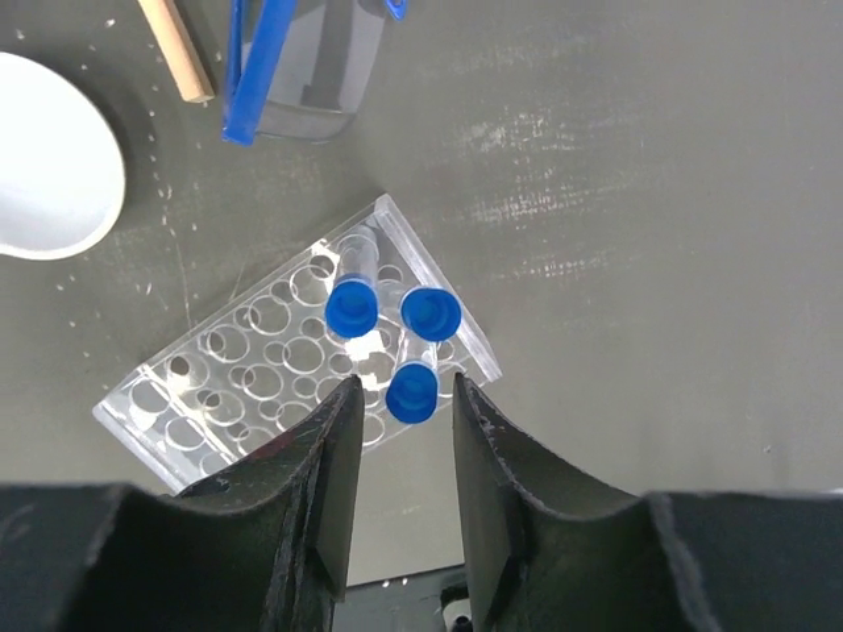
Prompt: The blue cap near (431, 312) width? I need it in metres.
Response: Roughly 0.015 m.

